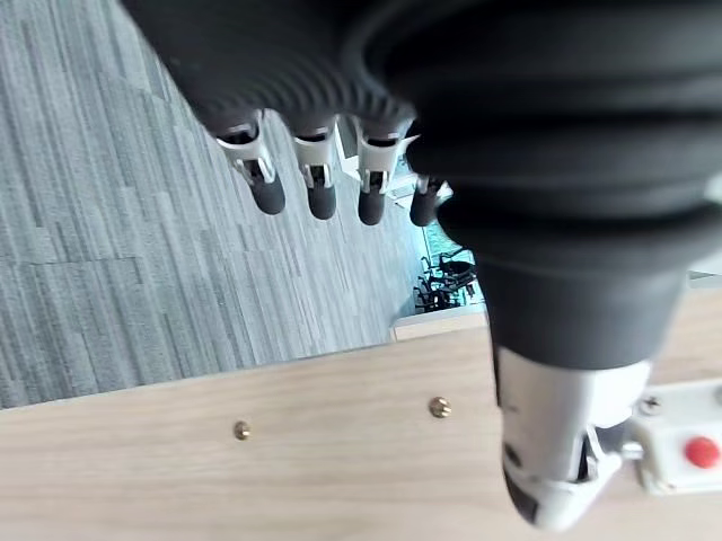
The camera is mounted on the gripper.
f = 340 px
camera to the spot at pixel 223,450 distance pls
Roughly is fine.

Around 13 cm

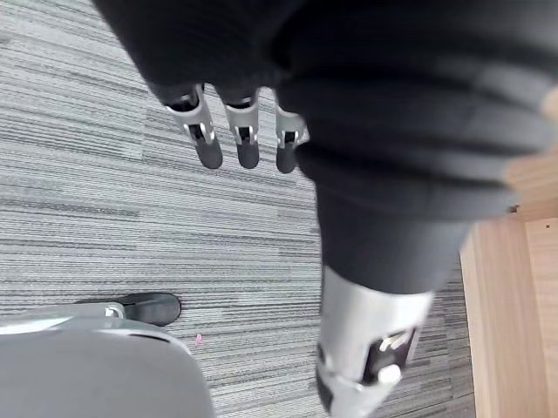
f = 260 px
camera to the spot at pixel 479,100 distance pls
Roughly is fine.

Around 4 cm

